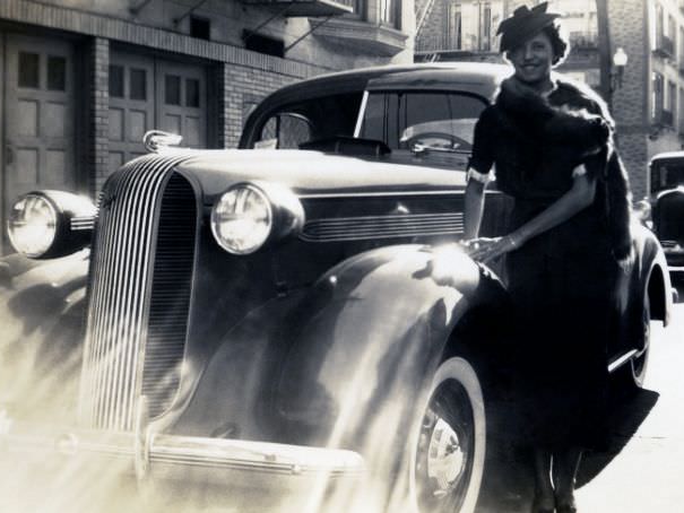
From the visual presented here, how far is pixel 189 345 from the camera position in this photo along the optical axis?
3.17 meters

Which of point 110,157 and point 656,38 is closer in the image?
point 110,157

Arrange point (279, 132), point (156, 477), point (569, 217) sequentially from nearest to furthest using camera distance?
point (156, 477)
point (569, 217)
point (279, 132)

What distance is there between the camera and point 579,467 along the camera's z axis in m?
4.60

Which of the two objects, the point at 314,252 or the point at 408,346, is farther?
the point at 314,252

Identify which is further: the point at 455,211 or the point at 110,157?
the point at 110,157

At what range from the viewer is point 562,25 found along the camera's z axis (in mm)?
3827

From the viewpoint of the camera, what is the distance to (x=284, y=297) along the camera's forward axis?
3.39m

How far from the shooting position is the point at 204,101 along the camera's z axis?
1483cm

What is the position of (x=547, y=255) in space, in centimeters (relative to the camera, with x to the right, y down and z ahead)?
(76, 0, 368)

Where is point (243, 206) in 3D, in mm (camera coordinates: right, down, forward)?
(-306, -156, 3112)

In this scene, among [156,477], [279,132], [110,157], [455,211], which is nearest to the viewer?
[156,477]

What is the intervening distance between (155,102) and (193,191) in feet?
36.1

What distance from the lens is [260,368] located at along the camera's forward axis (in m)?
3.08

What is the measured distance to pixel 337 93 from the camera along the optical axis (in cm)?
522

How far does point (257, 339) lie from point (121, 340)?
0.43 m

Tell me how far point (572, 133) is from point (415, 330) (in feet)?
3.40

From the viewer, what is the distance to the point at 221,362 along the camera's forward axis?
3.12 m

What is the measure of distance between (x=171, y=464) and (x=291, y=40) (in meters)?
14.6

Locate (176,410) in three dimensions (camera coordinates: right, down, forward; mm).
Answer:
(-505, 473, 3071)

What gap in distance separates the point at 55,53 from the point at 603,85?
10086mm

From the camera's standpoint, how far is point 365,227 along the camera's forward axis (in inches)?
150

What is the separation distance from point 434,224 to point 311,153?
598 mm
